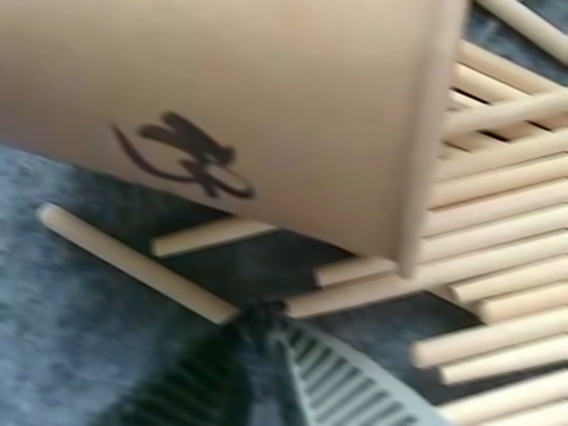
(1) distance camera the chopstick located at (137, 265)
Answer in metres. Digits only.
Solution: 0.136
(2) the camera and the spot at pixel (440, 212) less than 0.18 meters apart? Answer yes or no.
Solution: yes
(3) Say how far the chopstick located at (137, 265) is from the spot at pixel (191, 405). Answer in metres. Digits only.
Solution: 0.049
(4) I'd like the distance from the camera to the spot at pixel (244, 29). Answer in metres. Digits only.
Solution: 0.075
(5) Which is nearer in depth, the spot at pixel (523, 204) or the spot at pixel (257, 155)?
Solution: spot at pixel (257, 155)
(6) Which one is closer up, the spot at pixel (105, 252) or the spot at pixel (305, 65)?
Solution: spot at pixel (305, 65)
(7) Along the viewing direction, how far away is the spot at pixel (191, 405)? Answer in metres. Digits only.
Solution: 0.095
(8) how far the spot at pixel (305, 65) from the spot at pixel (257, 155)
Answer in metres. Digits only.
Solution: 0.015
